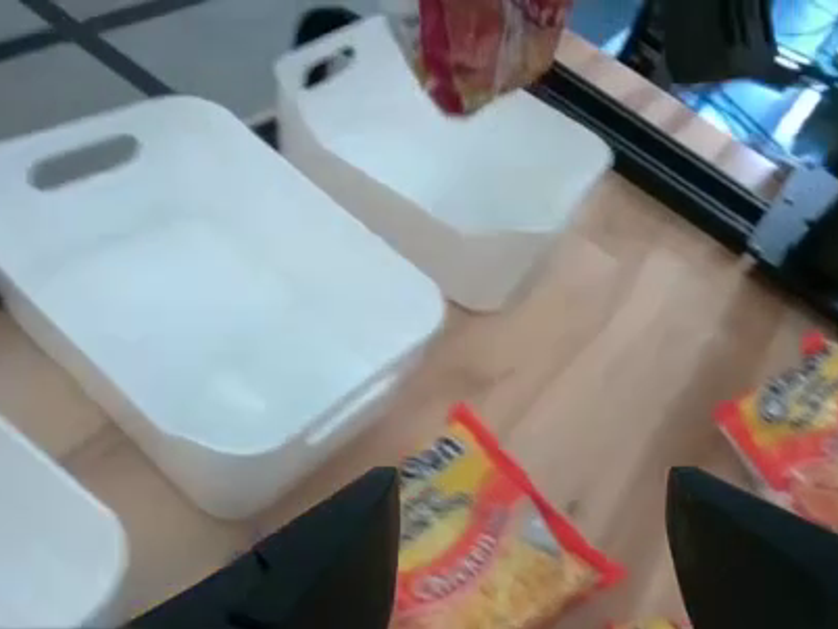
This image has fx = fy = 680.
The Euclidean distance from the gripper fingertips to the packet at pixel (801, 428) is thirty-seven centimetres.
